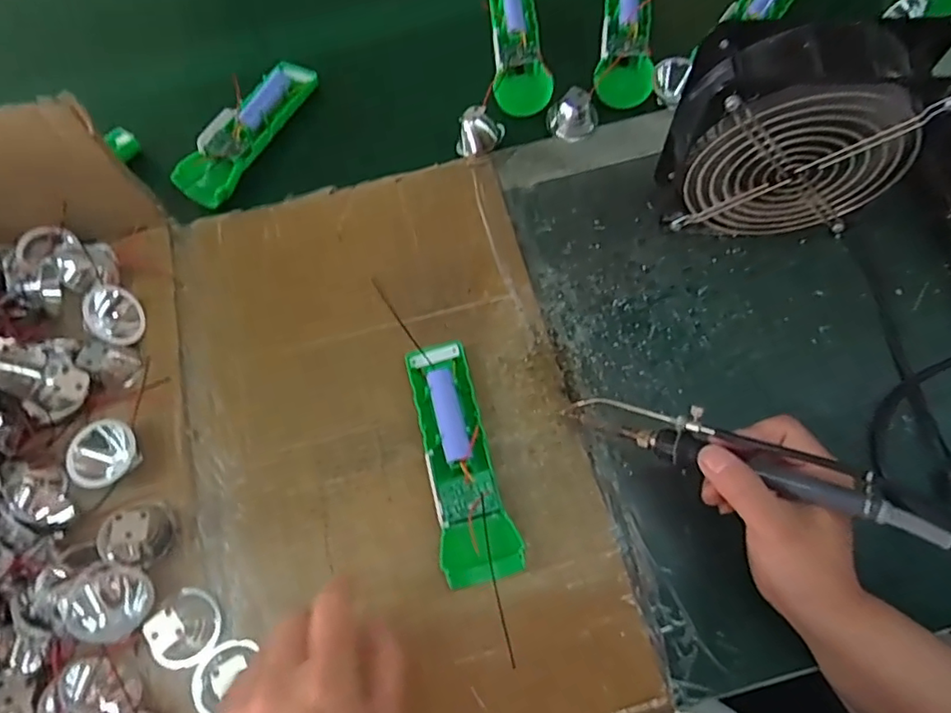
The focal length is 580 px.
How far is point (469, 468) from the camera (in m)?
0.37
